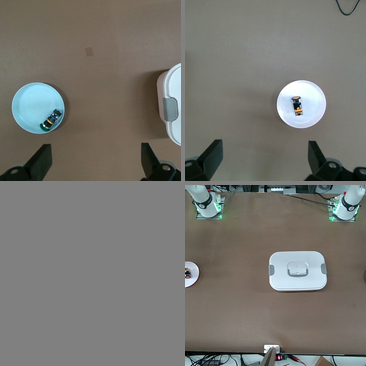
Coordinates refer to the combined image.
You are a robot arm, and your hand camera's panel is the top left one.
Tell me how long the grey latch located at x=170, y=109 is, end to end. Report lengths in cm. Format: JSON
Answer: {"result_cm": 6}
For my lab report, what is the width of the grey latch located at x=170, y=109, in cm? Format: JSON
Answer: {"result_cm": 4}
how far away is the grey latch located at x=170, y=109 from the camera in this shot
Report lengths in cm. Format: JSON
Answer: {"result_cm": 40}
